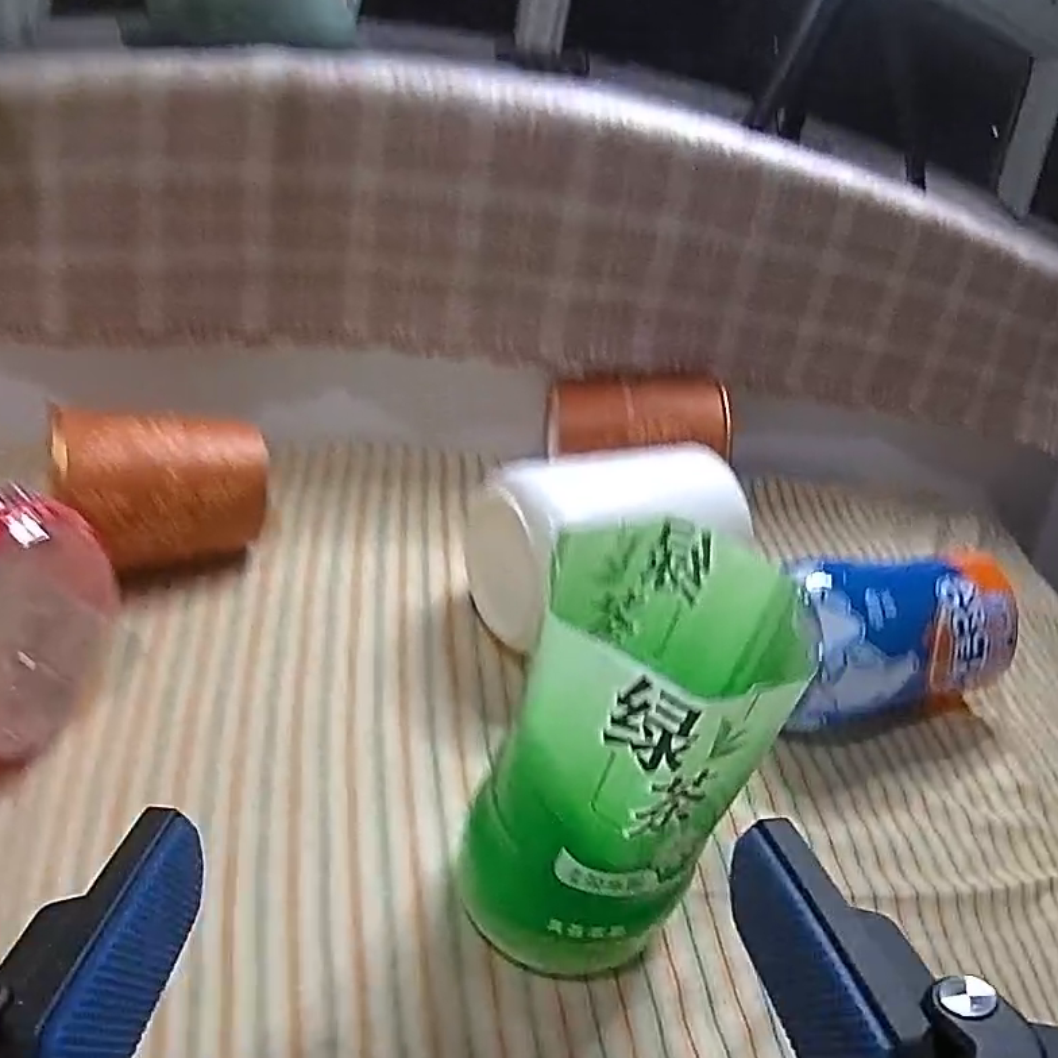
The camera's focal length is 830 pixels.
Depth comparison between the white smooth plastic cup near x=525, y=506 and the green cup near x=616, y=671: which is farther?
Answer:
the white smooth plastic cup
